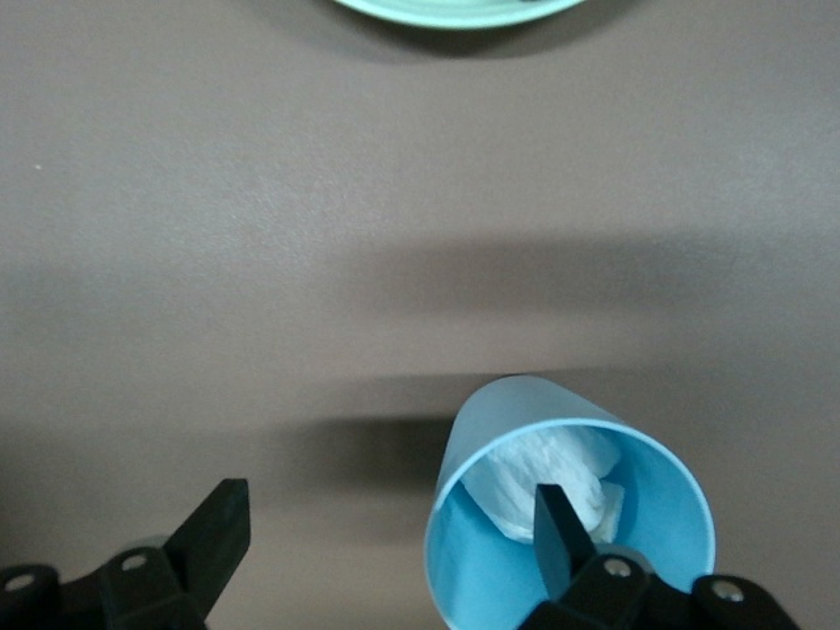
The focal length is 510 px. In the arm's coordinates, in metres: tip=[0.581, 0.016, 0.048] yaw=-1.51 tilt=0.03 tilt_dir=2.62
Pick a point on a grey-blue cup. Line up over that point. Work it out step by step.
Grey-blue cup: pixel (477, 562)
Where the gripper would land: (402, 452)
Error right in the image: about 0.027 m
Error up in the image: about -0.019 m
Image right, in the arm's axes = (cos(yaw), sin(yaw)) = (cos(-1.51), sin(-1.51)) = (0.061, -0.998)
Image up, in the arm's axes = (-sin(yaw), cos(yaw)) = (0.998, 0.061)
Move = error right * image right + error up * image up = 0.027 * (0.061, -0.998) + (-0.019) * (0.998, 0.061) = (-0.017, -0.028) m
Target = tip + move = (0.581, 0.016) + (-0.017, -0.028) = (0.564, -0.012) m
Distance to move = sqrt((-0.017)^2 + (-0.028)^2) = 0.033 m
Already lined up (within 0.02 m)? 0.033 >= 0.02, so no
